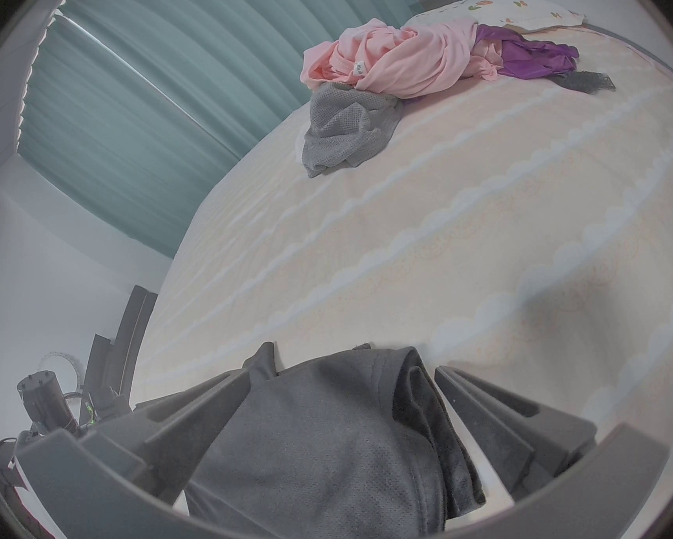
Q1. What's the z-distance of the point at (201, 285) from the camera?
a) 11.2cm
b) 16.9cm
c) 38.5cm
d) 25.5cm
A1. c) 38.5cm

Q2. what is distance of the point at (407, 339) to the camera
a) 5.6cm
b) 11.8cm
c) 8.1cm
d) 17.0cm
A2. b) 11.8cm

Q3. depth of the point at (184, 363)
a) 28.8cm
b) 59.1cm
A3. a) 28.8cm

